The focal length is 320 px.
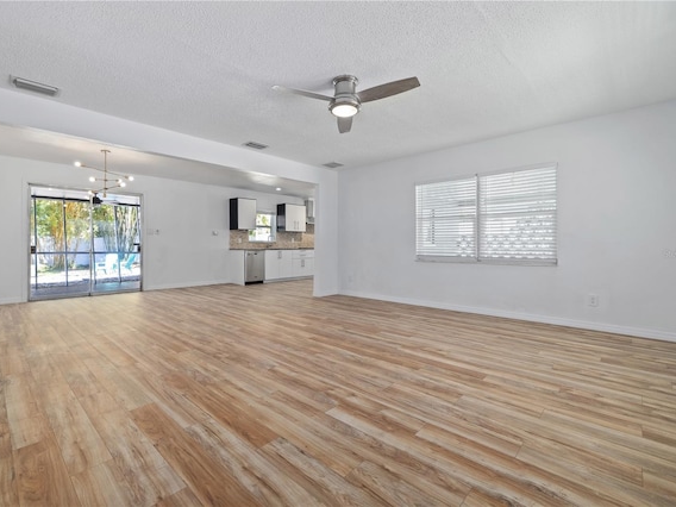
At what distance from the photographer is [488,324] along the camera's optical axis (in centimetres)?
421

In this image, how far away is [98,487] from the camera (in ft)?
4.22

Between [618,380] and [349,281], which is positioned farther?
[349,281]

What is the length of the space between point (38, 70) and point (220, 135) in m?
1.94

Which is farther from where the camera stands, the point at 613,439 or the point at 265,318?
the point at 265,318

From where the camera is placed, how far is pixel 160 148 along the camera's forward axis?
407 centimetres

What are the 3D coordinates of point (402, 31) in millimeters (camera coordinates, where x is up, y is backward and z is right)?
(1567, -2286, 452)

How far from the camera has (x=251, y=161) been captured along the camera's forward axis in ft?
16.8

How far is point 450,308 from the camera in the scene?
5143 mm

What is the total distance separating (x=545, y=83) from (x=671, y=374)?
268 centimetres

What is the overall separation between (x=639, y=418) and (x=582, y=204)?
2861 millimetres

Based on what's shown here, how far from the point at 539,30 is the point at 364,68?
1.26 metres

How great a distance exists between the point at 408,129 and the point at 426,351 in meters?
2.81

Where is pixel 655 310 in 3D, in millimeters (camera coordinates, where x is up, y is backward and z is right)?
(-616, -3636, 3436)

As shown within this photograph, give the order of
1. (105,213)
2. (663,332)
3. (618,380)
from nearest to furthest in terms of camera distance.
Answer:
(618,380), (663,332), (105,213)

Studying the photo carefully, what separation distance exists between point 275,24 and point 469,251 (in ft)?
13.2

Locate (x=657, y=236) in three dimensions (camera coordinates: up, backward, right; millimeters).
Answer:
(185, -3621, 3446)

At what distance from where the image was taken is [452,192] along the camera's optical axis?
5.16m

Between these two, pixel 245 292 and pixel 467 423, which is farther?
pixel 245 292

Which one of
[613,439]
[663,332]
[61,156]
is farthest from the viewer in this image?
[61,156]

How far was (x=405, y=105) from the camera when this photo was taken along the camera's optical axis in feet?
11.5

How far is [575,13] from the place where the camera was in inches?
85.2

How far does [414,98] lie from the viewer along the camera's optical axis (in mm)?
3338
